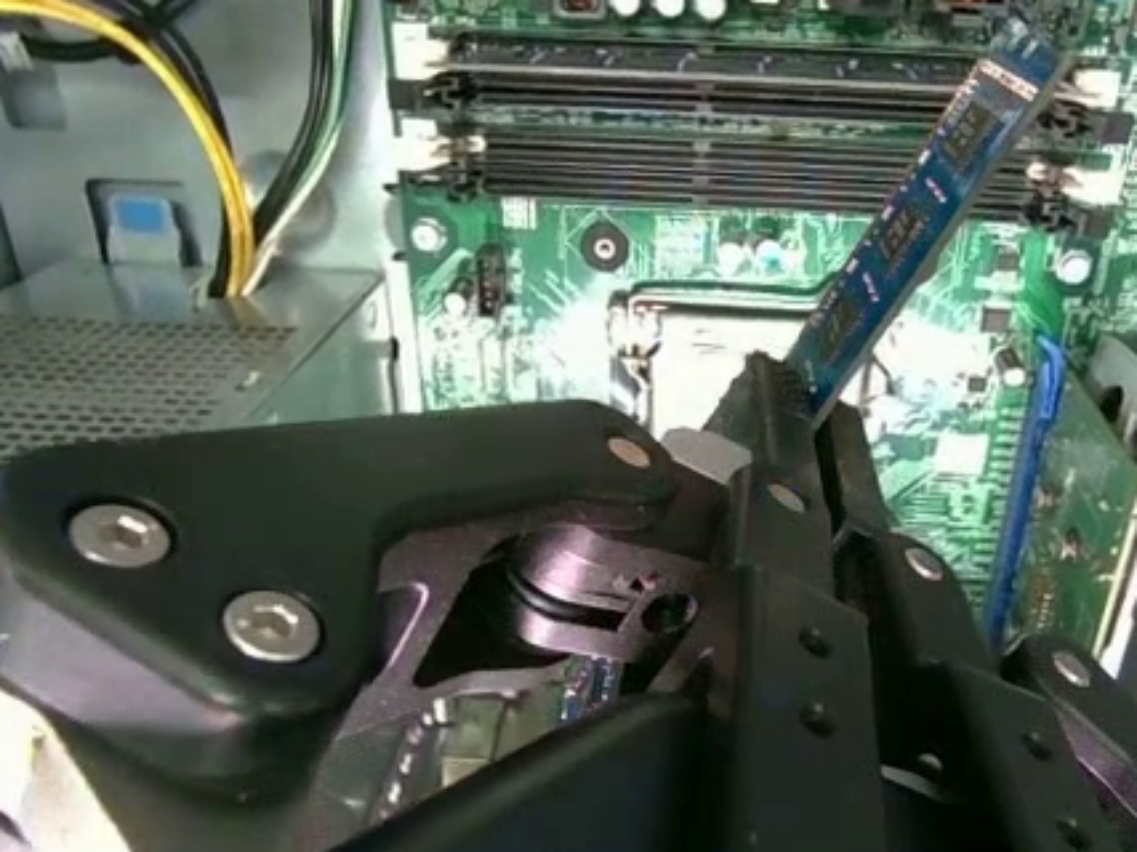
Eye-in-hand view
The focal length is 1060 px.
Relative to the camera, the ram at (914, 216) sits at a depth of 16.2 centimetres.
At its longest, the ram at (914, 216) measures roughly 6.1 centimetres.
